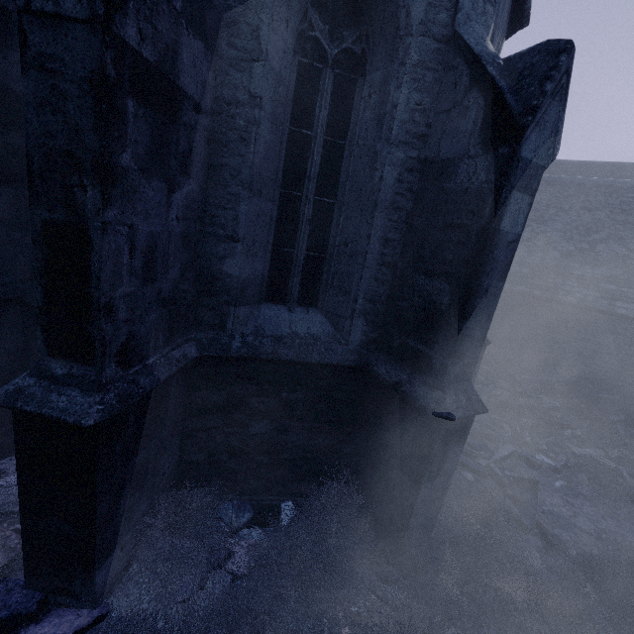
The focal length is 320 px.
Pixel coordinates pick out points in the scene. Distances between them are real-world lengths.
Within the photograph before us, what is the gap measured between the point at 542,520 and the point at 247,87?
693 cm

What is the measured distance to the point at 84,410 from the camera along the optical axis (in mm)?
2129

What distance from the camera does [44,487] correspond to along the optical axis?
7.86 feet

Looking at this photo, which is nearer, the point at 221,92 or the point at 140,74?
the point at 140,74

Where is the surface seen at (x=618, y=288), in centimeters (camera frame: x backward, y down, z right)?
(-1277, -114, 1215)

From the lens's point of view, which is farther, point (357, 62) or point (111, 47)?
point (357, 62)

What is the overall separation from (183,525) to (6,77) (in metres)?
5.37

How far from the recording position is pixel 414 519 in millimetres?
3506

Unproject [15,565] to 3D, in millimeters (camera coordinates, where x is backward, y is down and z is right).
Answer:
(-2963, 2319, -2819)

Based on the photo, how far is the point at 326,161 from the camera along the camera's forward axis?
369 centimetres

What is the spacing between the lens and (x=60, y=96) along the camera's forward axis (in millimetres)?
1820

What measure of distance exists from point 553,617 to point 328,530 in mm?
2501

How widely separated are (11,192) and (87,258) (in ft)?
10.0

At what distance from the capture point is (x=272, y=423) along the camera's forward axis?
3.75 m

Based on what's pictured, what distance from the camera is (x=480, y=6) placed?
3.19m

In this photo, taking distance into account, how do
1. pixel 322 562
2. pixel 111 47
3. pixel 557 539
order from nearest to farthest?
pixel 111 47 → pixel 322 562 → pixel 557 539

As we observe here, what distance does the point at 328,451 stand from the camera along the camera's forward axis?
13.2 ft

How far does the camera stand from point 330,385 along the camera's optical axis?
3.83 meters

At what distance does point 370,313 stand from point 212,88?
2.73 m

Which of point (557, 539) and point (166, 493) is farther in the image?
point (557, 539)

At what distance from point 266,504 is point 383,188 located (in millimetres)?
4045

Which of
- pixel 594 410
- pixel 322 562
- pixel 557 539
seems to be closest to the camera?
pixel 322 562

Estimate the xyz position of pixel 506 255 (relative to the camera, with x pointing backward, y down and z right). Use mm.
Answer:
(-3016, -589, 1805)
